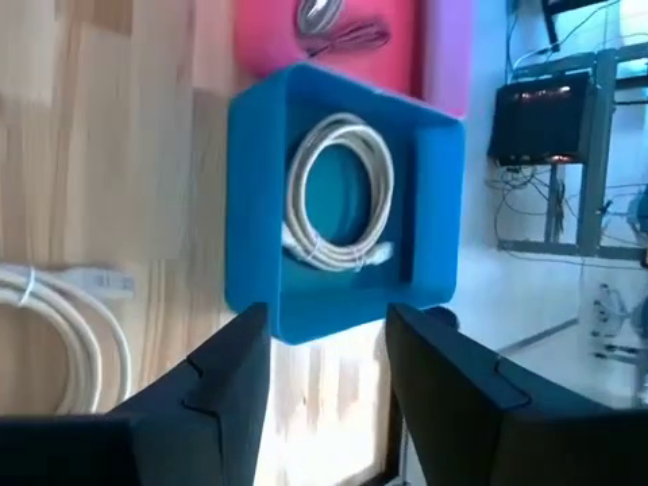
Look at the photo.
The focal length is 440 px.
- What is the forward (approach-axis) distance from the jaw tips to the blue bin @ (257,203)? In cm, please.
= 19.4
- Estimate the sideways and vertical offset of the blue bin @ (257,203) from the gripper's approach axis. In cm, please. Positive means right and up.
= [-3.6, -2.4]
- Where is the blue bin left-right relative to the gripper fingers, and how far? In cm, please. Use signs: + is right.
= -3.6
